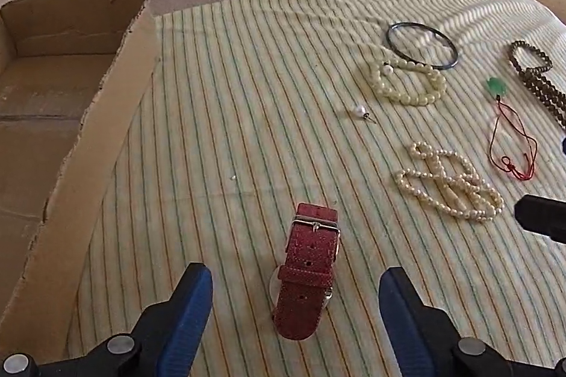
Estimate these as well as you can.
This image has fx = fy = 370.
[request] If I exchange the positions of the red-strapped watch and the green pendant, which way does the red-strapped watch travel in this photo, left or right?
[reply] right
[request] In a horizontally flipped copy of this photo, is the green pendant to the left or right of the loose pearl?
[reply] left
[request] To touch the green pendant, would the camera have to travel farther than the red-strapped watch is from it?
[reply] yes
